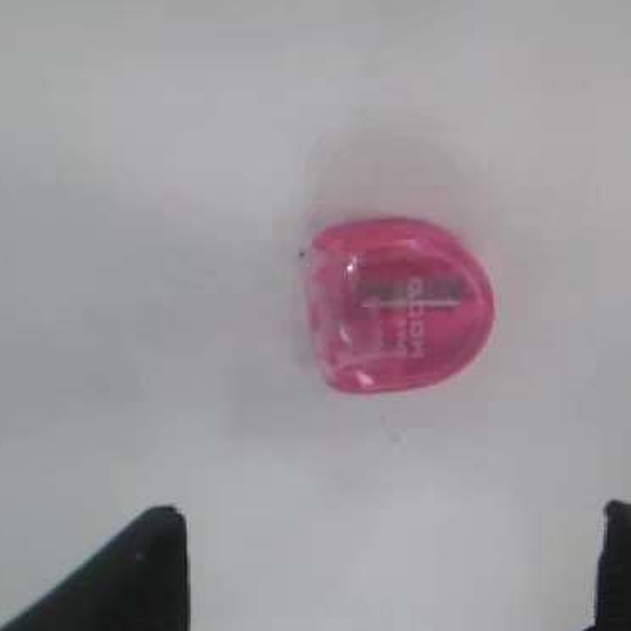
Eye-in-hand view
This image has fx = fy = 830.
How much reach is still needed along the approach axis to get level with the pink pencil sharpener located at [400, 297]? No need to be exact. 7 cm.
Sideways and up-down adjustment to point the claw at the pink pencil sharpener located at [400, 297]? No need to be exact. Move the gripper 0 cm right and 2 cm up.
